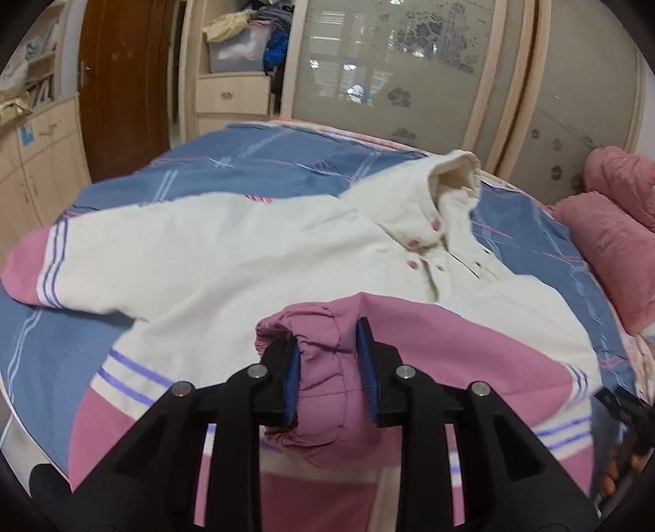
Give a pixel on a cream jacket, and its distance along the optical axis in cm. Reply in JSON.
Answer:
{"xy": [254, 262], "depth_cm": 24.2}

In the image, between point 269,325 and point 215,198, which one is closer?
point 269,325

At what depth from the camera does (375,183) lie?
356mm

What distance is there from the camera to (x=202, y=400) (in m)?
0.07

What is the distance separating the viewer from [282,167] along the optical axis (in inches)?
17.38

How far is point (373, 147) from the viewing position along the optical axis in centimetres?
73.0

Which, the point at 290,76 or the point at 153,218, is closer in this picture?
the point at 153,218

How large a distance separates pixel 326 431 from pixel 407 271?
0.25 metres

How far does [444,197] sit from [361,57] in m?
0.73

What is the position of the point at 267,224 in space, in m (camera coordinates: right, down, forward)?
(-0.071, -0.043, 0.287)

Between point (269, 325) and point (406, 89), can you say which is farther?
point (406, 89)

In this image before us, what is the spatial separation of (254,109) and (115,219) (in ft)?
3.27

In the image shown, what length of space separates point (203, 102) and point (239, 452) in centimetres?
141.2

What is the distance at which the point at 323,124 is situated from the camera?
94.2 centimetres

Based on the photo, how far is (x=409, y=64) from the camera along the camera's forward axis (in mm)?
702

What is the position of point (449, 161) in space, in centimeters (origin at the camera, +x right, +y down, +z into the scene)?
(21.5, -17.4, 38.2)

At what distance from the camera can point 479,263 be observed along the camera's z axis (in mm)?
320

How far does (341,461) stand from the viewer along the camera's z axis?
0.312 ft
